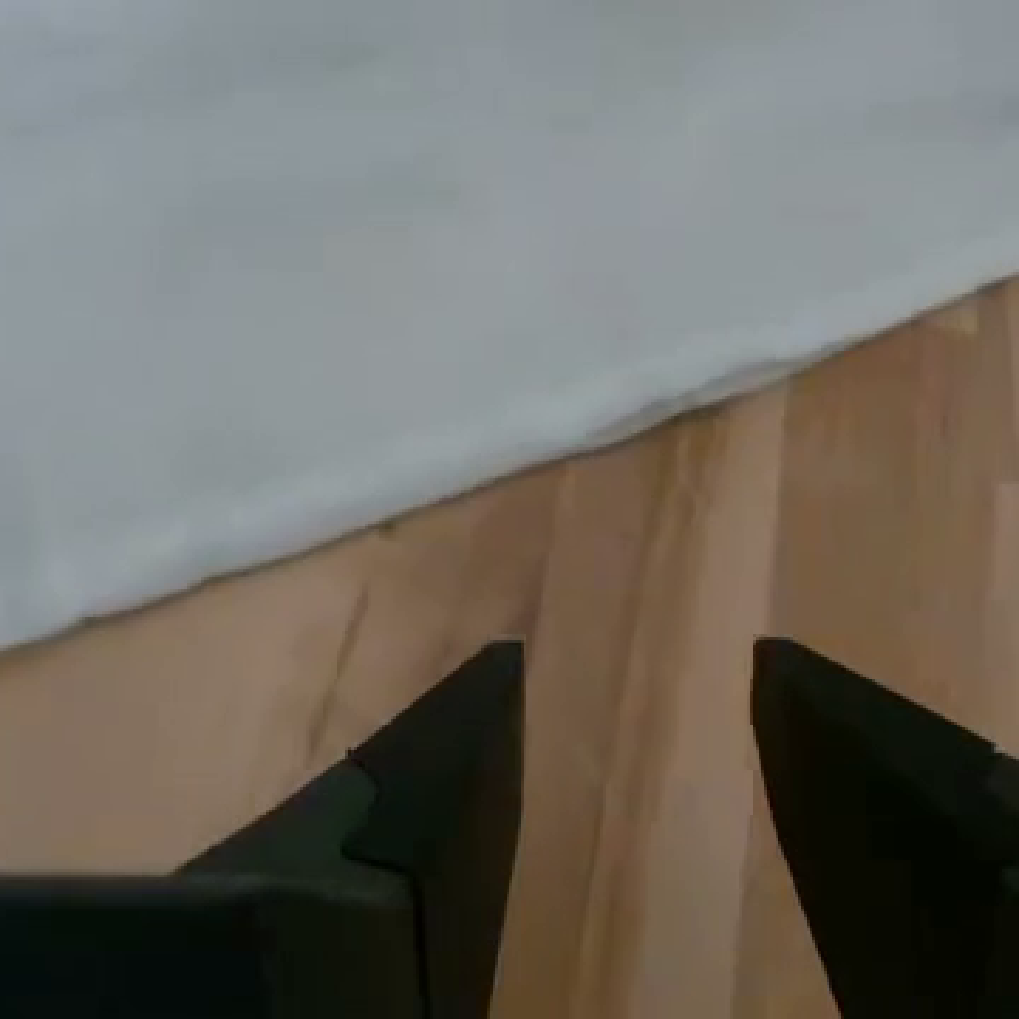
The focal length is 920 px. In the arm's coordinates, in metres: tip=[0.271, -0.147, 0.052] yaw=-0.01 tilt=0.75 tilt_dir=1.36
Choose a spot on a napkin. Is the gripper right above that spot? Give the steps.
Napkin: at (355, 258)
Going straight down, the gripper lands at: (556, 746)
Error right in the image: about -0.043 m
Error up in the image: about 0.098 m
Image right, in the arm's axes = (cos(yaw), sin(yaw)) = (cos(-0.01), sin(-0.01)) = (1.000, -0.010)
Image up, in the arm's axes = (-sin(yaw), cos(yaw)) = (0.010, 1.000)
Move = error right * image right + error up * image up = -0.043 * (1.000, -0.010) + 0.098 * (0.010, 1.000) = (-0.042, 0.098) m
New position = tip + move = (0.271, -0.147) + (-0.042, 0.098) = (0.229, -0.049) m
Distance to move = sqrt((-0.042)^2 + 0.098^2) = 0.107 m
Lined up (within 0.02 m)? 0.107 >= 0.02, so no
